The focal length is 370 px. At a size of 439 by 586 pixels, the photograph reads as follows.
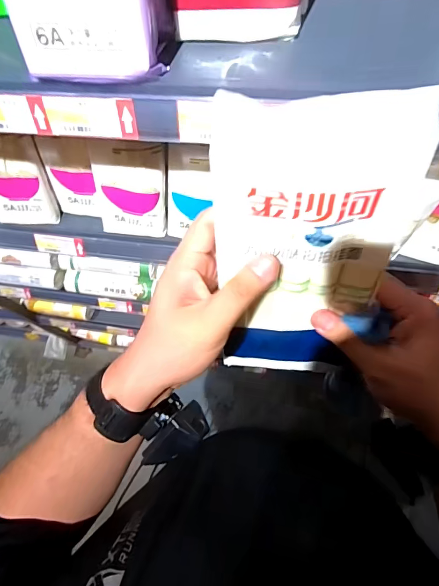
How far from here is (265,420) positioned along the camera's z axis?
1617mm

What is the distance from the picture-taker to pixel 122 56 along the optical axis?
12.42 inches

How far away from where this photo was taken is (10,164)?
56.6cm

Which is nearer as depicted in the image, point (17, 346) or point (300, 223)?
point (300, 223)

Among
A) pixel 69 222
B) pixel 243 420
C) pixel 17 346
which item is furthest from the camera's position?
pixel 17 346

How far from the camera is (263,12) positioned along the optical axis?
330 millimetres

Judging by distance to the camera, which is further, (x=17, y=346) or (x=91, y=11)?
(x=17, y=346)

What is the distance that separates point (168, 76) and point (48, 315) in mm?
1145

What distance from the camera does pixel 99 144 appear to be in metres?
0.504

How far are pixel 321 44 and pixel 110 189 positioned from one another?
13.96 inches

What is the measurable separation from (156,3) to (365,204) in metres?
0.287

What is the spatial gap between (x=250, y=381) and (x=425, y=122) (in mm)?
1522

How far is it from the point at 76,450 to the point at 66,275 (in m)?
0.696

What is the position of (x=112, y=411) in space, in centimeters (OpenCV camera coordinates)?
(-8.7, 9.5, 29.9)

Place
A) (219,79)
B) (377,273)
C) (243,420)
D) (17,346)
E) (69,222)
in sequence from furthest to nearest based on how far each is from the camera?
(17,346)
(243,420)
(69,222)
(219,79)
(377,273)

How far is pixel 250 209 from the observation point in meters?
0.244

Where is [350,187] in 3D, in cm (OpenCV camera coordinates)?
(7.8, -6.4, 22.0)

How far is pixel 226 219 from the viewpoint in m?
0.258

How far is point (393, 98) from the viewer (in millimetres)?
200

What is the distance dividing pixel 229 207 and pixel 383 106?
4.18 inches

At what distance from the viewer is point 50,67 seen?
1.090ft

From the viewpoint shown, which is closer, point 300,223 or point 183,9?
point 300,223

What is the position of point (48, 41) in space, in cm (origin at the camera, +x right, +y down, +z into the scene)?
(-15.2, -22.3, 31.6)
